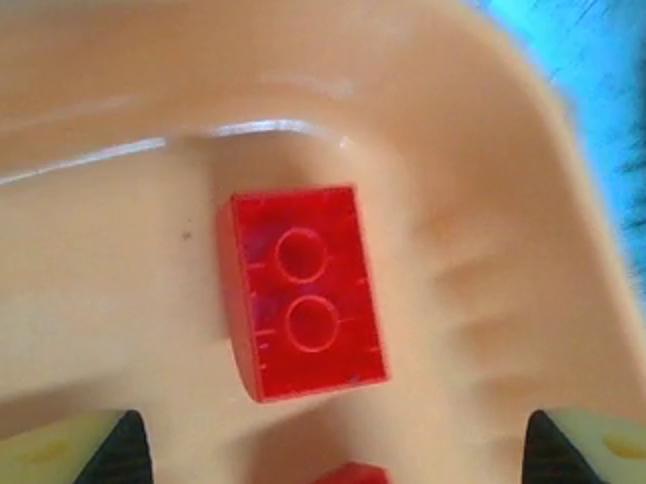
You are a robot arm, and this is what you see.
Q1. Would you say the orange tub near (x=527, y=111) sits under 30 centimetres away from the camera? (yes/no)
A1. Yes

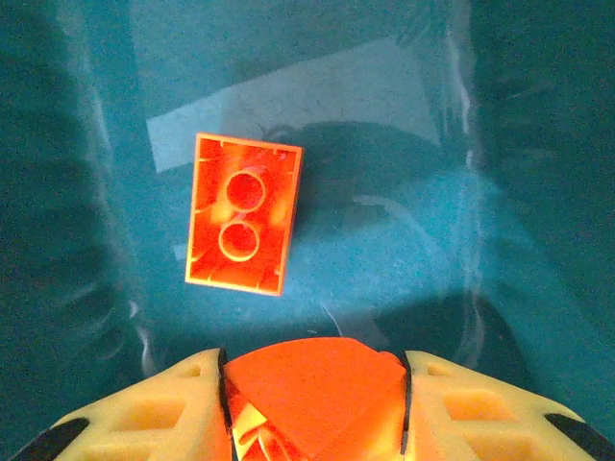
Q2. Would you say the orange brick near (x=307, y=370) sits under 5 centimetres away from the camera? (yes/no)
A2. No

